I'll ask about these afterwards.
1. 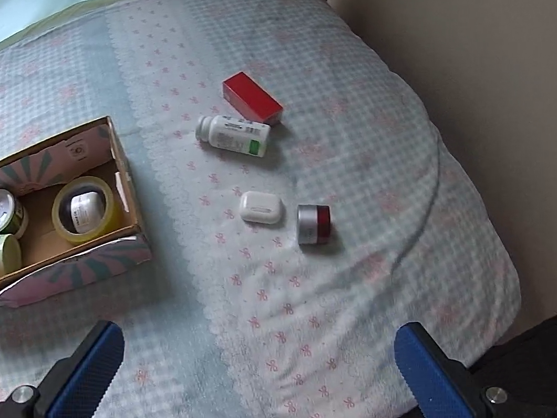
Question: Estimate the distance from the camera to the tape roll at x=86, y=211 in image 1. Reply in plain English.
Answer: The tape roll at x=86, y=211 in image 1 sits 0.368 m from the camera.

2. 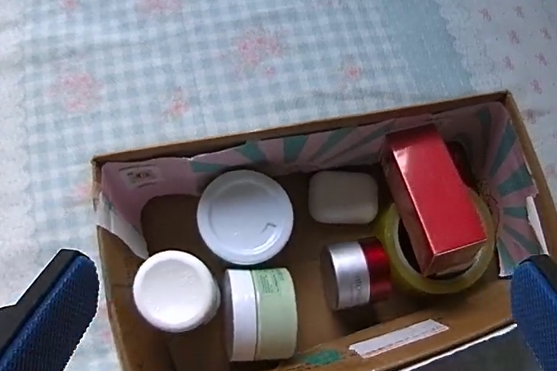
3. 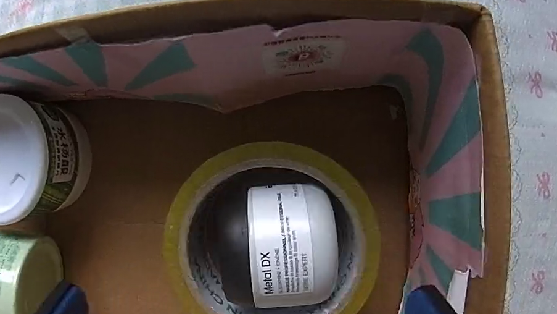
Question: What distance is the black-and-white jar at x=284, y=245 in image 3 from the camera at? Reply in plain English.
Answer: Seen from the camera, the black-and-white jar at x=284, y=245 in image 3 lies at a depth of 0.145 m.

